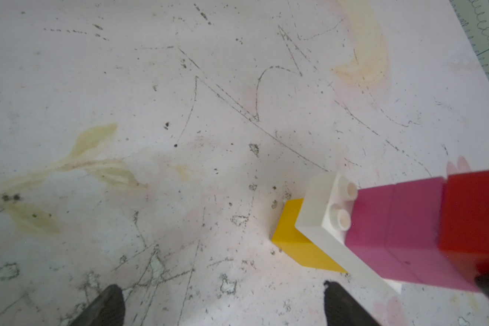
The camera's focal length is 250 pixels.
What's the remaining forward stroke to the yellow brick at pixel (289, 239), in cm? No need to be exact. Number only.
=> 6
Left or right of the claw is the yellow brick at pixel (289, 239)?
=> right
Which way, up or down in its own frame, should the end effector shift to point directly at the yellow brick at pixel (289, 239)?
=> down
